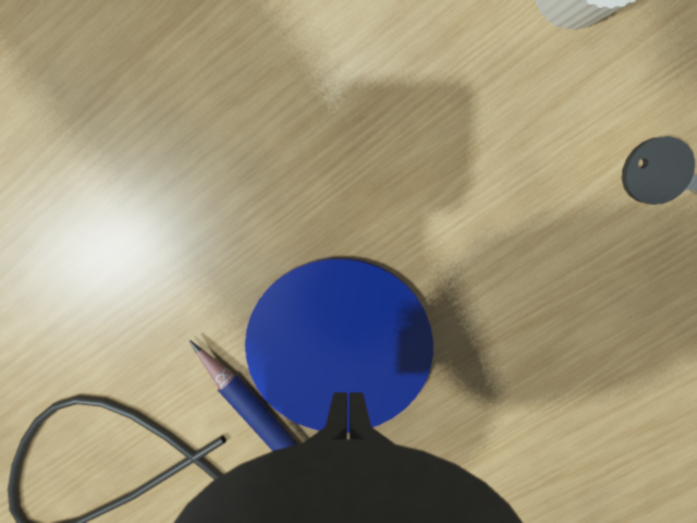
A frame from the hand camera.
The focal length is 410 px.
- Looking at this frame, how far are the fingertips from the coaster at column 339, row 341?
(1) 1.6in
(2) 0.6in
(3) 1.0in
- (1)
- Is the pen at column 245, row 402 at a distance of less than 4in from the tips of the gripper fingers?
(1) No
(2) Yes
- (2)
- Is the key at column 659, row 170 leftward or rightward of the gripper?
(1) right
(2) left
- (1)
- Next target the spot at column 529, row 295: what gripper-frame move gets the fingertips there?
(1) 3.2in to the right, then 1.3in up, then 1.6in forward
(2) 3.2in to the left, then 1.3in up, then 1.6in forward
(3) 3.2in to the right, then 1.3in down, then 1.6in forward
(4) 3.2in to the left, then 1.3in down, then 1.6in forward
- (1)
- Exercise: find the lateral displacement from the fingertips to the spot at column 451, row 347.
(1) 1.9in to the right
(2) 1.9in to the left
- (1)
